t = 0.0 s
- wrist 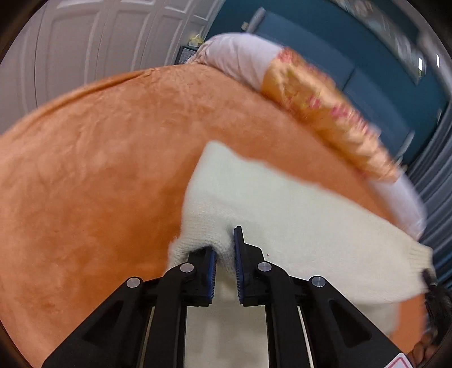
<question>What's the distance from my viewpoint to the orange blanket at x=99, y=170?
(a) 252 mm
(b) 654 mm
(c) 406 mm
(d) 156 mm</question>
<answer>(d) 156 mm</answer>
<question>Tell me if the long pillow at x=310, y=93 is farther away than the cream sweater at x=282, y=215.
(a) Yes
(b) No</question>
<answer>(a) Yes</answer>
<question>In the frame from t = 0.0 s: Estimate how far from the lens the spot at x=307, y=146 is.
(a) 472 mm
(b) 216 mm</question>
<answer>(a) 472 mm</answer>
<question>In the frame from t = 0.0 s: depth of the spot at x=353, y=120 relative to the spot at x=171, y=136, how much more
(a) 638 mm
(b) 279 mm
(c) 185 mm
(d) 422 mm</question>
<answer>(b) 279 mm</answer>
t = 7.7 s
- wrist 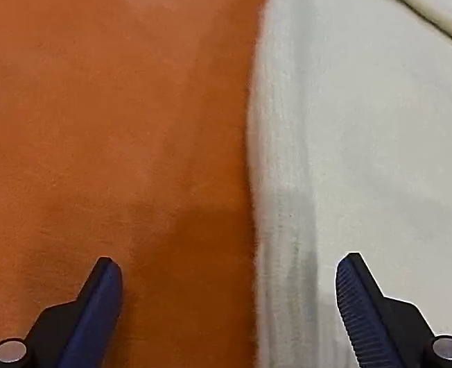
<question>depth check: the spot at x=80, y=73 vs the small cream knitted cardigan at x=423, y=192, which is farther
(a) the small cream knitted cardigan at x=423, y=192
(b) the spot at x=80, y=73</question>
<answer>(a) the small cream knitted cardigan at x=423, y=192</answer>
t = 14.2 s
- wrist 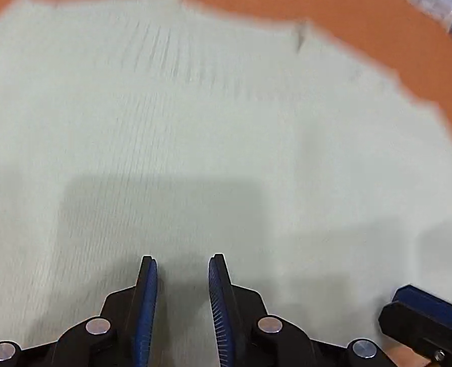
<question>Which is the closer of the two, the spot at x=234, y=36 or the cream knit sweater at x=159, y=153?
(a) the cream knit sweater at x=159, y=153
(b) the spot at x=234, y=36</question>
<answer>(a) the cream knit sweater at x=159, y=153</answer>
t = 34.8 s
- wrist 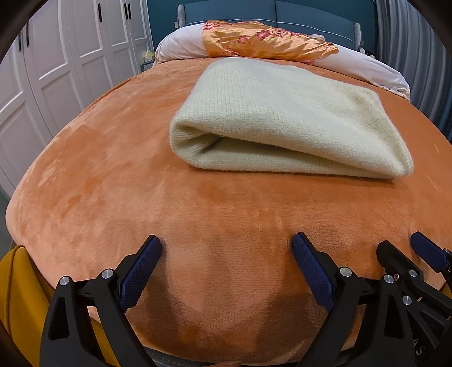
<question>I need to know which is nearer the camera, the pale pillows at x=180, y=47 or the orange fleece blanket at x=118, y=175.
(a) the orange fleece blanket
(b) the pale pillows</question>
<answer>(a) the orange fleece blanket</answer>
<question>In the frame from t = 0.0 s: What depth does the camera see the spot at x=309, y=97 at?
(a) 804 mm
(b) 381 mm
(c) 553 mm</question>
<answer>(c) 553 mm</answer>
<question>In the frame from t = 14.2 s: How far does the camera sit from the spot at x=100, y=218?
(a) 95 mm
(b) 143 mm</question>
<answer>(b) 143 mm</answer>
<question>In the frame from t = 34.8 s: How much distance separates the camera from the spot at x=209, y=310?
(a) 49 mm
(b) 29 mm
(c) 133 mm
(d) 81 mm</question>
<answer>(d) 81 mm</answer>
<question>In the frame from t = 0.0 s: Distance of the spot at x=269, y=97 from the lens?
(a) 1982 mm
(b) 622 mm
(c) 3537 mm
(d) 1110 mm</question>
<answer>(b) 622 mm</answer>
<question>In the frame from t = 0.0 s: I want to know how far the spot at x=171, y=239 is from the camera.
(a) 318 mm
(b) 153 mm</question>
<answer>(b) 153 mm</answer>
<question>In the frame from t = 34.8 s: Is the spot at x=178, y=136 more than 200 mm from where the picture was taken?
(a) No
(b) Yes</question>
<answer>(a) No</answer>
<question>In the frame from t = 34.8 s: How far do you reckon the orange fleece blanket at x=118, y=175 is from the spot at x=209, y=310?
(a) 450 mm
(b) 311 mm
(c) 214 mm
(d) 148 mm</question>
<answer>(d) 148 mm</answer>
